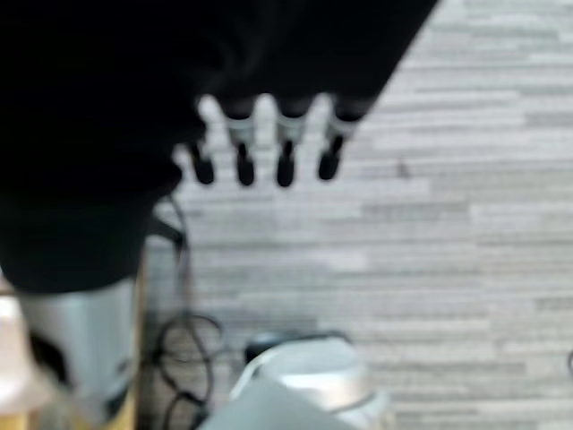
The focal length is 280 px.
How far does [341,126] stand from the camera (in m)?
0.122

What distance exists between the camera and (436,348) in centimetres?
51.0

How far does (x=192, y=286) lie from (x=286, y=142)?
0.475 meters

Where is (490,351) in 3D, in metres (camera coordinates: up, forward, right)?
(-0.221, 0.505, 0.387)

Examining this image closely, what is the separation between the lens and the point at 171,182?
0.072 metres

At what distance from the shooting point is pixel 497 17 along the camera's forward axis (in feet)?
2.191

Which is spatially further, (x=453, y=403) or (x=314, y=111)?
(x=314, y=111)

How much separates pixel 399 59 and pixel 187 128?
0.213 ft

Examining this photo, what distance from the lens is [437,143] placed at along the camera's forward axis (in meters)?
0.603

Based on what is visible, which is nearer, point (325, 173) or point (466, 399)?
point (325, 173)

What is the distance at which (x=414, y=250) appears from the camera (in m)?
0.553

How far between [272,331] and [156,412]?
0.827 ft

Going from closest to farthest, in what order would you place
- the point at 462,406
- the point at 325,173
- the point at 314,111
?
1. the point at 325,173
2. the point at 462,406
3. the point at 314,111

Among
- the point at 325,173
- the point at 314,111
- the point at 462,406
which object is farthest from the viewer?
the point at 314,111

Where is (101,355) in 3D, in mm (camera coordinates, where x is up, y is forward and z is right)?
(-44, 97, -59)

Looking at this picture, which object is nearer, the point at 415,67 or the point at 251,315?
the point at 251,315

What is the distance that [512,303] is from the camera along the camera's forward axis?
0.522m

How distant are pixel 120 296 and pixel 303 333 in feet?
1.592

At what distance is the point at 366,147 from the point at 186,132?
0.609 m

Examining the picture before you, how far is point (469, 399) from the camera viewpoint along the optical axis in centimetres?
49.0

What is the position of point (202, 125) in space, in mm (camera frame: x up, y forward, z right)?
(25, 69, -17)

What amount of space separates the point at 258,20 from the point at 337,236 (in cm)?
53.1

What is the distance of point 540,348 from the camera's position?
0.503 meters
